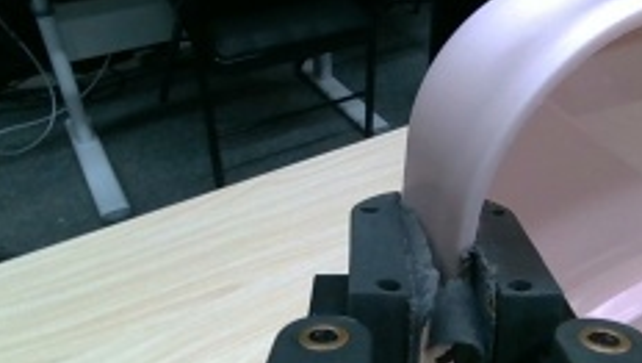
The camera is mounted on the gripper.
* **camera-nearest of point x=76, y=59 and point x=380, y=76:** point x=76, y=59
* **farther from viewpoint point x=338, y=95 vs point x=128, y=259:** point x=338, y=95
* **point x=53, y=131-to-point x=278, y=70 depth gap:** 1 ft
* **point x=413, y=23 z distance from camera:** 8 ft
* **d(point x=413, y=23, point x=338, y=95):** 2 ft
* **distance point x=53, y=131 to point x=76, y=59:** 1 ft
